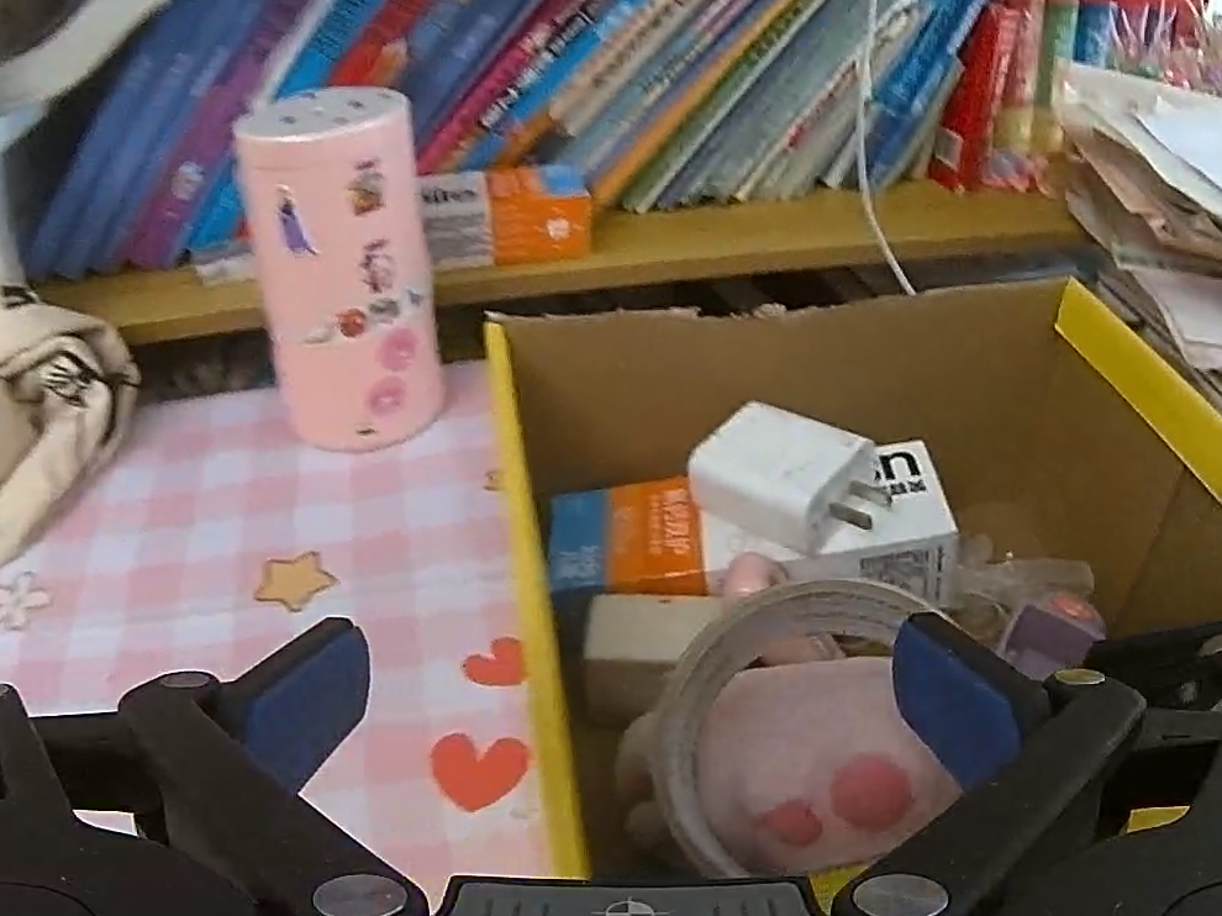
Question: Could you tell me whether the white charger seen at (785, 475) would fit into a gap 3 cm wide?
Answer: No.

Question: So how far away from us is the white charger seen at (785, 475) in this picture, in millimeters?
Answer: 304 mm.

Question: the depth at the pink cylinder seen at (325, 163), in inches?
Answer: 14.5 in.

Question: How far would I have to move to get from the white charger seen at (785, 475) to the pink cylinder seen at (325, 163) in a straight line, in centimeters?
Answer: 23.0 cm.

